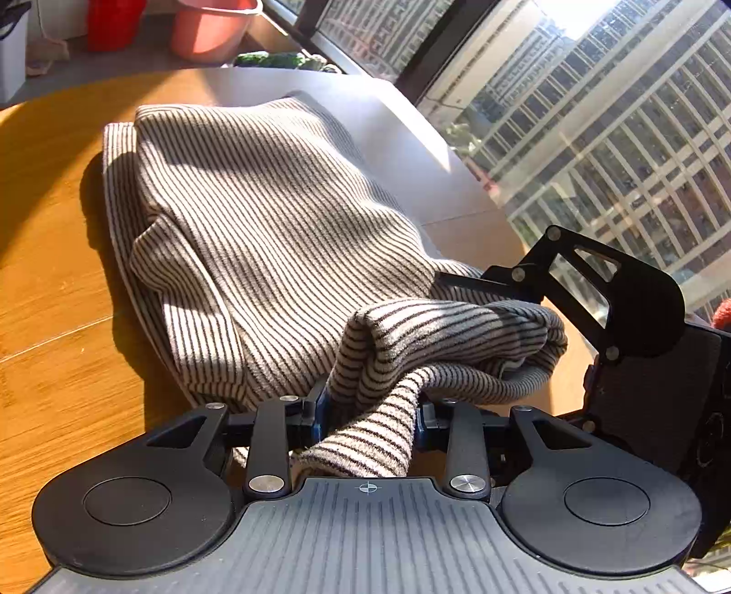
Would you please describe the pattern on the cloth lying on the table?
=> The cloth has narrow dark and light stripes.
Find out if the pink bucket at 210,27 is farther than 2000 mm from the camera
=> No.
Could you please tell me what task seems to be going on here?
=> Folding a piece of fabric
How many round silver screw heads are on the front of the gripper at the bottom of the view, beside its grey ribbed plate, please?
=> There are two silver screw heads there.
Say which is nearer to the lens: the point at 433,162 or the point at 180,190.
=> point at 180,190
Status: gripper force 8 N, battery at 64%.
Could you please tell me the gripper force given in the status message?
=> 8 N
